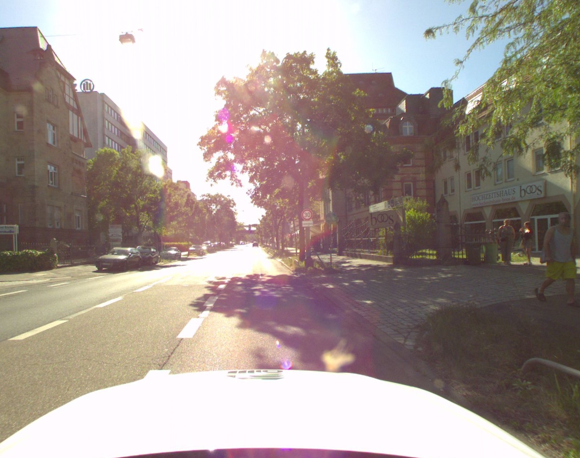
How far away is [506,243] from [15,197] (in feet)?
103

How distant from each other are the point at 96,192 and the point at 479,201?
42.1 metres

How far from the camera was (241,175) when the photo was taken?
1024 inches

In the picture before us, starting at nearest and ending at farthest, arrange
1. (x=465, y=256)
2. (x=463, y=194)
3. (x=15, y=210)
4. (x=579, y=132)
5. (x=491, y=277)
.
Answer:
(x=579, y=132), (x=491, y=277), (x=465, y=256), (x=15, y=210), (x=463, y=194)

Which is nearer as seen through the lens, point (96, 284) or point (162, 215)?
point (96, 284)

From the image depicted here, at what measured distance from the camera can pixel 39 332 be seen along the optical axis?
578cm

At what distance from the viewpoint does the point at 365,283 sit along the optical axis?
11.2 metres

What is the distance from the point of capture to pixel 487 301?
25.4 feet

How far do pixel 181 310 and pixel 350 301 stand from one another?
4.06 meters

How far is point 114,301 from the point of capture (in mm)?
9159

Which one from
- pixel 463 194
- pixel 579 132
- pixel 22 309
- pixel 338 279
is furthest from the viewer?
pixel 463 194

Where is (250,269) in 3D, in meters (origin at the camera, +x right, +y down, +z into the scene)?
(-2.43, 2.34, 20.09)

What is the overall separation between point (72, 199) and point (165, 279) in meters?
21.8

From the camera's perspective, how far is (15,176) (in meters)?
24.8

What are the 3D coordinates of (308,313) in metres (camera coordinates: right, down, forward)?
(0.35, 1.77, 7.35)

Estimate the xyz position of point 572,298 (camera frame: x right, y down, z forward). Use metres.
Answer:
(5.12, 1.29, 6.99)

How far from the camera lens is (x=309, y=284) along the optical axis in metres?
12.5

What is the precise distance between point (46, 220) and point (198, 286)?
72.1ft

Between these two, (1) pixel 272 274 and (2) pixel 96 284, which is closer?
(2) pixel 96 284

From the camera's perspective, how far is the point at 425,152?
29.5 ft

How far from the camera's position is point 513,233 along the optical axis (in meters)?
14.1

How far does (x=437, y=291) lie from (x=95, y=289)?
37.3 ft

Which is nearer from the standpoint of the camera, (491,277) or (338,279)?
(491,277)
